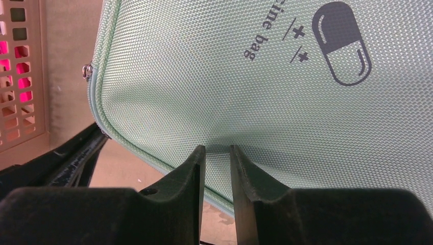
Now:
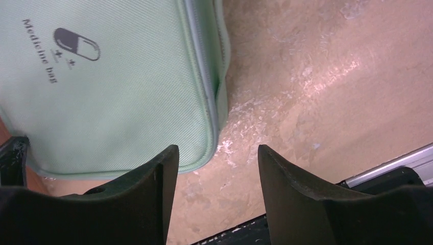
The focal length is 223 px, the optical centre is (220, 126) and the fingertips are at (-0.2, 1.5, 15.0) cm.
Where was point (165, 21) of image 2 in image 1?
out of view
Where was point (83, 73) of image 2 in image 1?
[301, 83]
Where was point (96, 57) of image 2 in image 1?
[347, 83]
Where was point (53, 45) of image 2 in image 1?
[305, 16]
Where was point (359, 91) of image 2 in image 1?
out of view
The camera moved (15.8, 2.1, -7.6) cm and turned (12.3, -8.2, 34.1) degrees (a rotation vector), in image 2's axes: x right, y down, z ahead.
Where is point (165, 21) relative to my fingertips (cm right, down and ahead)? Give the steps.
Same point in image 1: out of view, so can't triangulate
Estimated depth ≈ 15.2 cm
Right of the camera = (x − centre x) × depth ÷ focal length = (165 − 220) × 15.2 ÷ 223 = -3.7 cm
Down from the camera = (y − centre y) × depth ÷ focal length = (21 − 126) × 15.2 ÷ 223 = -7.2 cm
From the fingertips = (right, down, depth) − fingertips = (-3.7, -7.2, 15.2) − (-0.2, 1.5, 15.0) = (-3.5, -8.7, 0.2) cm
Between the fingers? no
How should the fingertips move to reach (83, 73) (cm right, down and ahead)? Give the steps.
Same point in image 1: (301, 83)
Lens distortion: small
Without the rotation = (301, 83) rotated by (-12.3, 8.2, -34.1) degrees = (308, 80)
Parallax in x = 308 − 83 = 225 px
Pixels from centre = 308 − 220 = 88 px
Depth = (focal length × move right − pixels from centre × move ahead) ÷ parallax = (223 × 15.8 − 88 × (-7.6)) ÷ 225 = (3523.4 − (-668.8)) ÷ 225 = 4192.2 ÷ 225 = 18.6 cm
Right of the camera ≈ -11.6 cm
Down from the camera ≈ -4.5 cm
From the fingertips = (right, down, depth) − fingertips = (-11.6, -4.5, 18.6) − (-0.2, 1.5, 15.0) = (-11.4, -6.0, 3.6) cm
Between the fingers? no
